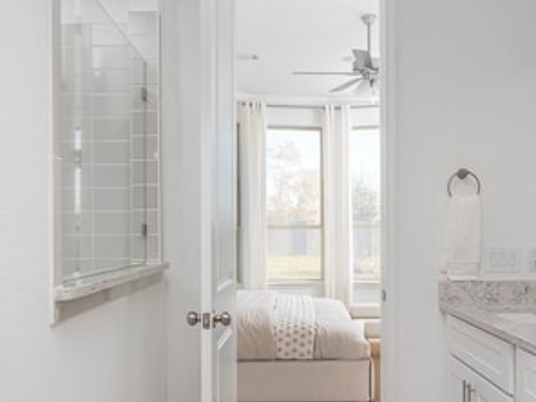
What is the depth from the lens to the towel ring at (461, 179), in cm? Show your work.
Opposite edges: (446, 183), (481, 183)
Real size across the view: about 16.6 cm
Size in the image = 481 - 446 = 35 px
Focal length: about 580 px
Distance from the camera = focal length * real size / size in the image = 580 * 16.6 / 35 = 275.1 cm
